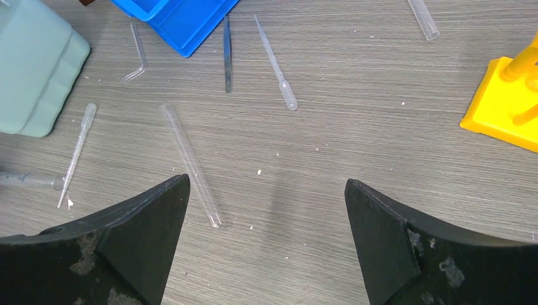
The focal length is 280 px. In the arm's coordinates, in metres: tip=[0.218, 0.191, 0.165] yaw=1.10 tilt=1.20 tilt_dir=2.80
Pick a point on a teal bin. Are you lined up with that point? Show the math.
Teal bin: pixel (44, 49)
Going straight down, the gripper lands at: (310, 210)
Gap right in the image ≈ -0.345 m
Gap up in the image ≈ 0.214 m
Image right, in the arm's axes = (cos(yaw), sin(yaw)) = (cos(1.10), sin(1.10)) = (0.454, 0.891)
Image up, in the arm's axes = (-sin(yaw), cos(yaw)) = (-0.891, 0.454)
Move = gap right × image right + gap up × image up = -0.345 × (0.454, 0.891) + 0.214 × (-0.891, 0.454) = (-0.347, -0.210) m
Target = tip + move = (0.218, 0.191) + (-0.347, -0.210) = (-0.129, -0.019) m
Distance to move = √((-0.347)² + (-0.210)²) = 0.406 m
Lined up (within 0.02 m)? 0.406 ≥ 0.02, so no
